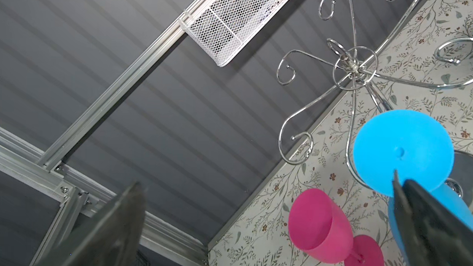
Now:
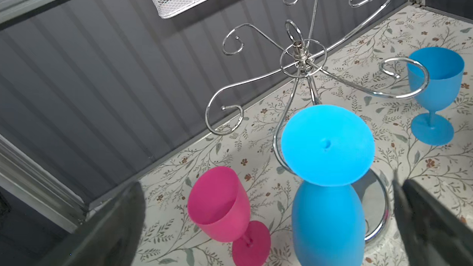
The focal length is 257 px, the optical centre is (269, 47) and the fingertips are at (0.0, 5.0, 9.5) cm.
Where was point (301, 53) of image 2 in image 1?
[351, 64]
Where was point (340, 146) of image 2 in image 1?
[414, 151]
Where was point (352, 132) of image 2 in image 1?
[423, 133]
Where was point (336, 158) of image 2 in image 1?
[414, 165]
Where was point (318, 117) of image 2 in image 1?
[382, 128]
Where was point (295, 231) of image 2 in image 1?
[399, 244]
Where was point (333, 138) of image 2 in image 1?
[405, 144]
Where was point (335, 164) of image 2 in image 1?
[415, 171]
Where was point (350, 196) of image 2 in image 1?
[447, 196]
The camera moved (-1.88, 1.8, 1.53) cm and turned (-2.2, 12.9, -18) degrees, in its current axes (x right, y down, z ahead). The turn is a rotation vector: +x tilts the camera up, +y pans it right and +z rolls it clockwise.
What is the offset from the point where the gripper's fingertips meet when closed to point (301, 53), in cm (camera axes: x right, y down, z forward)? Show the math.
In image 1: (351, 64)
Lens distortion: small
With the camera's turn undone = (351, 64) rotated by (2.2, -12.9, 18) degrees = (284, 68)
Shift in x = 284 − 301 = -17 px
Pixels from centre = 284 − 269 = 15 px
Depth = (focal length × move right − pixels from centre × move ahead) / shift = (257 × (-1.88) − 15 × 1.53) / (-17) = (-483.16 − 22.95) / (-17) = -506.11 / (-17) = 29.8 cm
Right of the camera = (x − centre x) × depth / focal length = (301 − 269) × 29.8 / 257 = 3.7 cm
Down from the camera = (y − centre y) × depth / focal length = (53 − 47) × 29.8 / 257 = 0.7 cm
Offset = (right, down, depth) − fingertips = (3.7, 0.7, 29.8) − (0.0, 5.0, 9.5) = (3.7, -4.3, 20.3) cm
Is that point where the fingertips would close? no
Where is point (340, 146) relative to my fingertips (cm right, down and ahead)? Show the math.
In image 1: (414, 151)
Lens distortion: small, but non-square pixels can throw off triangulation
Depth by eye ≈ 21.0 cm
Right of the camera ≈ 5.8 cm
Down from the camera ≈ 7.5 cm
Offset = (right, down, depth) − fingertips = (5.8, 7.5, 21.0) − (0.0, 5.0, 9.5) = (5.8, 2.5, 11.5) cm
Is that point where the fingertips would close? no
